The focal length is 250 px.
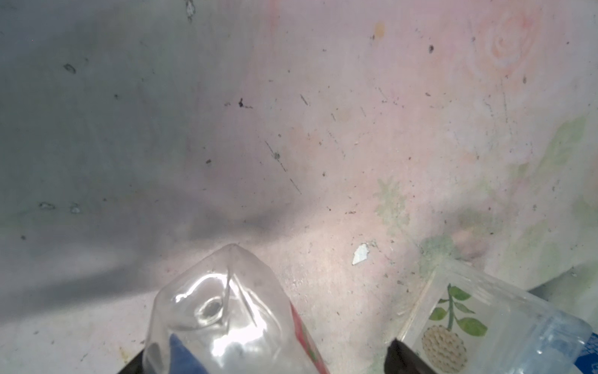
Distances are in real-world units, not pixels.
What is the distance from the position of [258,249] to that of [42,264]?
8.7 centimetres

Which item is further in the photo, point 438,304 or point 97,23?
point 438,304

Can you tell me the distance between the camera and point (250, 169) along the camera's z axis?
11.4cm

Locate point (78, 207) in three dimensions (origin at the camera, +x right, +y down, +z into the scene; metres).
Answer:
(-0.086, 0.007, 0.090)

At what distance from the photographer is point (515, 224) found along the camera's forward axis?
197 millimetres

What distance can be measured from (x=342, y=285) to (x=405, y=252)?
0.147 feet

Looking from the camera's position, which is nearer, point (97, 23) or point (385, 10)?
point (97, 23)

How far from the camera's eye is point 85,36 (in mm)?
83

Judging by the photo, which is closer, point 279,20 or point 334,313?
point 279,20

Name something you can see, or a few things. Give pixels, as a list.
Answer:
- green-capped clear bottle [488, 336]

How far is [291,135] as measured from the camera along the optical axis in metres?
0.118

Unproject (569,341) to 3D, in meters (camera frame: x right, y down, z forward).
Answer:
(0.136, 0.073, 0.139)

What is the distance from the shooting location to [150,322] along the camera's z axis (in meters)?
0.107

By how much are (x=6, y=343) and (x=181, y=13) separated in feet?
0.459

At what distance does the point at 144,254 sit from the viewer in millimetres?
102

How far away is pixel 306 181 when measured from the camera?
0.126 metres

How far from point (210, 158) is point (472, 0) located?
0.150 meters

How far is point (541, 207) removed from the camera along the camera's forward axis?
0.203 meters
